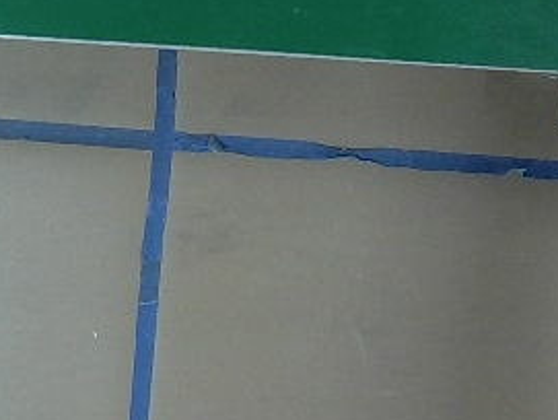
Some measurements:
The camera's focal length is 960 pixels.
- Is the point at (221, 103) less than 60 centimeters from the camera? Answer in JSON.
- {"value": true}
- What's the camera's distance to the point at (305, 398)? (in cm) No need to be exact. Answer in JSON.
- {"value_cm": 52}
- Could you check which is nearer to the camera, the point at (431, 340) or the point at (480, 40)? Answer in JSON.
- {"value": "point at (480, 40)"}
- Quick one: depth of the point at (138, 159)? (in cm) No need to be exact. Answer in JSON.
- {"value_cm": 48}
